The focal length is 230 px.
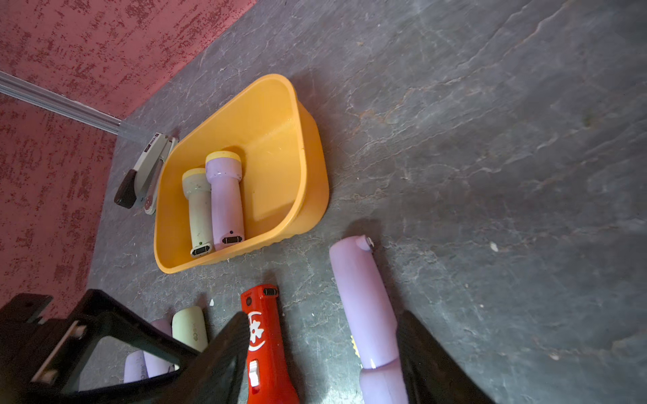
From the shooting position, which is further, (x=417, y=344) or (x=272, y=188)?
(x=272, y=188)

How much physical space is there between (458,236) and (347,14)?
0.277 metres

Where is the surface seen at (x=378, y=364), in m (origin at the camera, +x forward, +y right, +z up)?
(0.154, 0.040, -0.105)

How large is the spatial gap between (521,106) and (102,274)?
2.572 ft

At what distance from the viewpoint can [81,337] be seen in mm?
119

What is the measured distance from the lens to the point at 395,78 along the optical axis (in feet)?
0.766

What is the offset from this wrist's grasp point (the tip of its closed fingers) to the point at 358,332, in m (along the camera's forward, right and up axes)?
(0.073, 0.028, -0.043)

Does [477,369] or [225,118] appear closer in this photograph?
[477,369]

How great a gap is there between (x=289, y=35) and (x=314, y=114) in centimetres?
14.9

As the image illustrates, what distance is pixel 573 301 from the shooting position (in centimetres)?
13.9

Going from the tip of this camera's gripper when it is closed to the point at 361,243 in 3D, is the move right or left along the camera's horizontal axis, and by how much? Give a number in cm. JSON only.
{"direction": "right", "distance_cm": 3.5}

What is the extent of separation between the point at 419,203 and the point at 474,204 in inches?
1.56

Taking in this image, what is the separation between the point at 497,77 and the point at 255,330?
0.986 ft

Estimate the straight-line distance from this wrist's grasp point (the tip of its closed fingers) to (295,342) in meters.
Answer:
0.167

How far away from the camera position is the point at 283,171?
283mm

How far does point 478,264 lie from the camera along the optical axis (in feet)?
0.549

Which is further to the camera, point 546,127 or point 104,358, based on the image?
point 104,358

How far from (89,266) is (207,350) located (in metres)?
0.819

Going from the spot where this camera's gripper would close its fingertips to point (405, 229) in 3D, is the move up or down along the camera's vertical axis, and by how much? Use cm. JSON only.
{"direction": "up", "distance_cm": 2.5}

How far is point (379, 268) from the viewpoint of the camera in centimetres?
20.4

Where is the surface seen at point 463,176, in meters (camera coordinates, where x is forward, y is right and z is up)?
(0.184, 0.117, 0.016)

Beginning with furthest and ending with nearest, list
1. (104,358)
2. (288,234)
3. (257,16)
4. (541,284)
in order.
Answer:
(104,358)
(257,16)
(288,234)
(541,284)

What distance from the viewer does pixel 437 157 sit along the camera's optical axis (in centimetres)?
19.7

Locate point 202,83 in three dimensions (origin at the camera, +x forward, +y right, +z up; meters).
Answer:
(0.460, -0.237, 0.216)

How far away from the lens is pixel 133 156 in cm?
57.7

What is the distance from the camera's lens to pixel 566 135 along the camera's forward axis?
156 mm

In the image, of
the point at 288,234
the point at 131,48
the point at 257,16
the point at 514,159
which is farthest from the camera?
the point at 131,48
